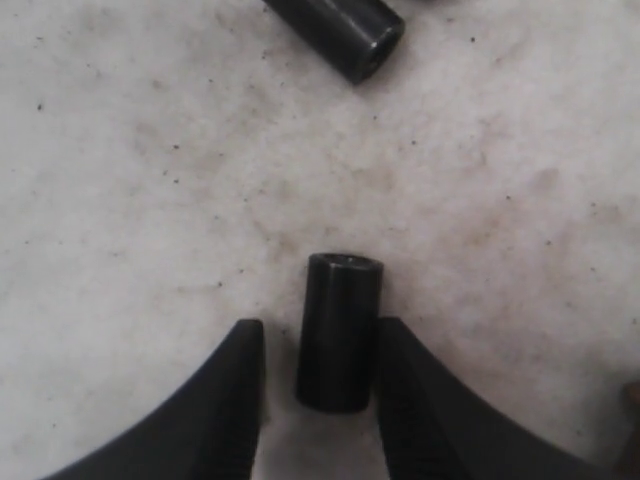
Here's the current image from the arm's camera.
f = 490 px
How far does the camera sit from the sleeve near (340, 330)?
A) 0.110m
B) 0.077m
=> A
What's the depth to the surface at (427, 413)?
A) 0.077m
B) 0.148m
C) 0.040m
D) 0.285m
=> A
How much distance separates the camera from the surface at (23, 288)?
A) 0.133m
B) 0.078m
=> A
